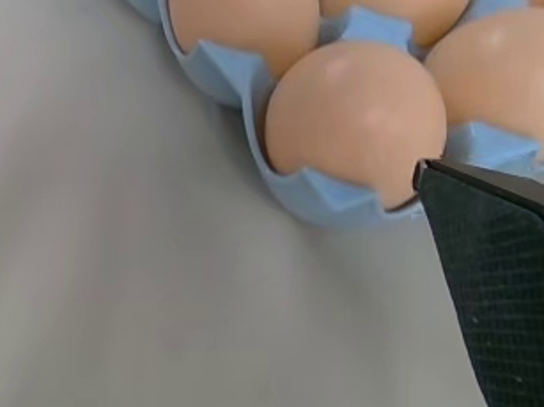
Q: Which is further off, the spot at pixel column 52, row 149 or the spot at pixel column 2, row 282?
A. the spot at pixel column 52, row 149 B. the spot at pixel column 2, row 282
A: A. the spot at pixel column 52, row 149
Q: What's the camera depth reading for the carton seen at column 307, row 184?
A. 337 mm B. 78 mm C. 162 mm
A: C. 162 mm
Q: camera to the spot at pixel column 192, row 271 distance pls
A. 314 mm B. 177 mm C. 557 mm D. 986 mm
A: B. 177 mm
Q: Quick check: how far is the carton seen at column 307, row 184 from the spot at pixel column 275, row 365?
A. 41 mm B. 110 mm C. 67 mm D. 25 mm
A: A. 41 mm
